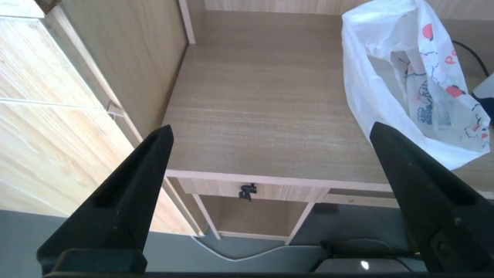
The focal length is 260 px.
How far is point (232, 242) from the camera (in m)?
1.041
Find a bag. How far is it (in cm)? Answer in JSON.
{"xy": [405, 86], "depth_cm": 52.2}
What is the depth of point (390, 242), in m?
1.049
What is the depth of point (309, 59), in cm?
57.1
